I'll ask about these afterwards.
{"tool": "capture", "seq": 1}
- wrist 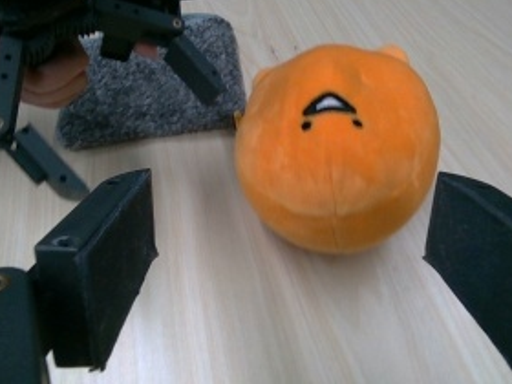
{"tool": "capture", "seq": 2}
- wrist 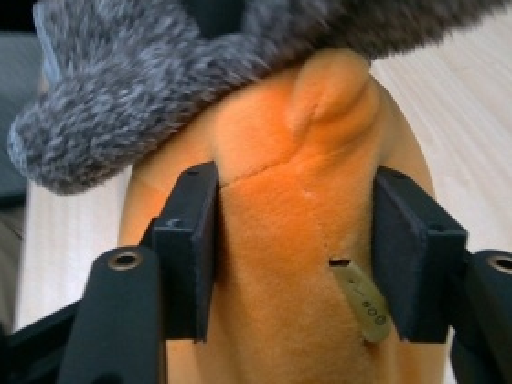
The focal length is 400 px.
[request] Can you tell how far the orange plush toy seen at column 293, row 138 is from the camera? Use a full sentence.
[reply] The orange plush toy seen at column 293, row 138 lies at roughly 9.5cm from the camera.
